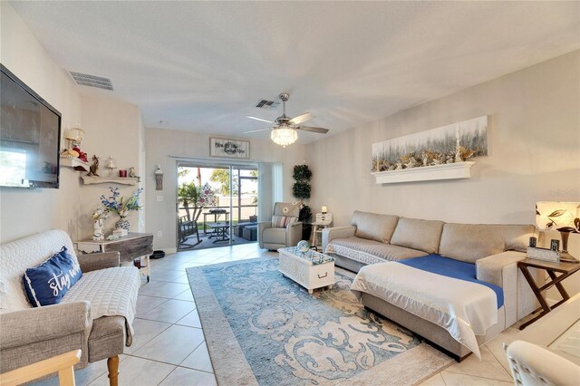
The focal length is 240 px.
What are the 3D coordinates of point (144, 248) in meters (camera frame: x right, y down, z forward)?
(-2.00, 0.77, 3.24)

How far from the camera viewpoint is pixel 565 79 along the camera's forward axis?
2.41 metres

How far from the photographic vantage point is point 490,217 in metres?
2.97

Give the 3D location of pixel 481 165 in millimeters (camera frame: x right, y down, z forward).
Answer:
(2484, -358, 3055)

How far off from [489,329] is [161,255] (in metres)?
5.09

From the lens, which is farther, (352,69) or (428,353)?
(352,69)

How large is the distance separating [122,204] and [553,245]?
4.95 meters

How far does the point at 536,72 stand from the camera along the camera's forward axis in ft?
8.46

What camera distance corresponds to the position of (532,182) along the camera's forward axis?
8.63ft

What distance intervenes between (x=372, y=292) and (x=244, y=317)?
1327 mm

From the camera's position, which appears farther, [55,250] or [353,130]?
[353,130]

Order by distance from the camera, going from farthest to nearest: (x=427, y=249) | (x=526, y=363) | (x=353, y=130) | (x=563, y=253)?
1. (x=353, y=130)
2. (x=427, y=249)
3. (x=563, y=253)
4. (x=526, y=363)

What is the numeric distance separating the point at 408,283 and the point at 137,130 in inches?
162

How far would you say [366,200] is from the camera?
4.73 meters

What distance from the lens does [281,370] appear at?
5.58 ft

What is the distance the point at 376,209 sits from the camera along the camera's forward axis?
452 centimetres

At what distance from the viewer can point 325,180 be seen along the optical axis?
5828mm

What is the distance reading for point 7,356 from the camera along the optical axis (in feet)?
3.78

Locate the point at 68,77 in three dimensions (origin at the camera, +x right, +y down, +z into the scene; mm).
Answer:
(-2600, -1356, 2766)

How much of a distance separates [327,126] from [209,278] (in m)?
3.55

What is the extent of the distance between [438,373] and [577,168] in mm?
2453

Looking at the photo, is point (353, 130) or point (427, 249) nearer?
point (427, 249)

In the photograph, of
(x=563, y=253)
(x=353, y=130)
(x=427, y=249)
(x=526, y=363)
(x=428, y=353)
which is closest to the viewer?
(x=526, y=363)
